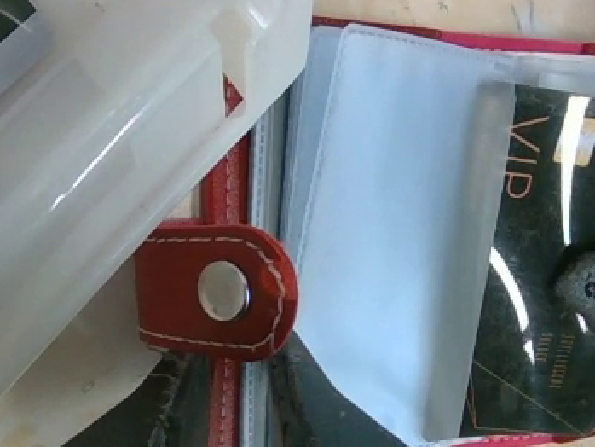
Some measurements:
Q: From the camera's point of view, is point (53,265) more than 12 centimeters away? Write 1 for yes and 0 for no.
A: 0
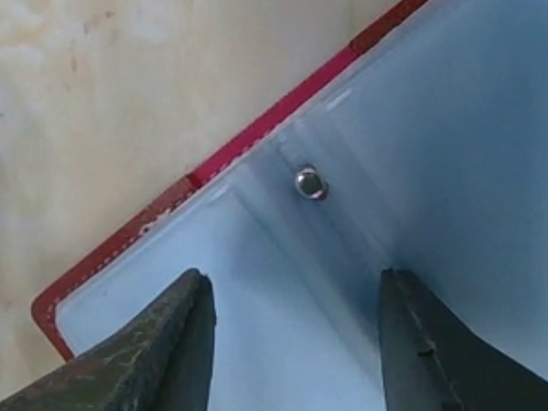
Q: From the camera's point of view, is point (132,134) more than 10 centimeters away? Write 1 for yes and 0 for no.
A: 1
